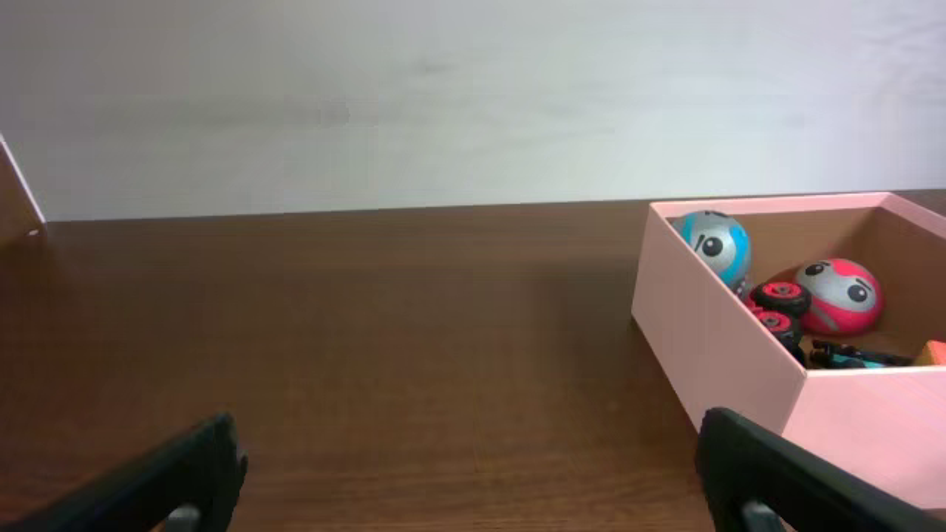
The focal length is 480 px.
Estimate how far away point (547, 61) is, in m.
0.545
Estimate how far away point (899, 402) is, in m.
0.209
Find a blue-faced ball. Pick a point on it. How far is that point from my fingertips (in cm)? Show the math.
Where the fingertips would meet: at (470, 437), depth: about 9.5 cm
Blue-faced ball: at (714, 235), depth: about 32.1 cm
Forward = object depth - fingertip depth = 32.1 - 9.5 = 22.6 cm
Right of the fingertips: about 16.2 cm
Down from the fingertips: about -5.5 cm
Straight-line distance = sqrt(forward^2 + right^2 + down^2) = sqrt(22.6^2 + 16.2^2 + (-5.5)^2) = 28.3 cm
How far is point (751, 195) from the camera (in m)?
0.631
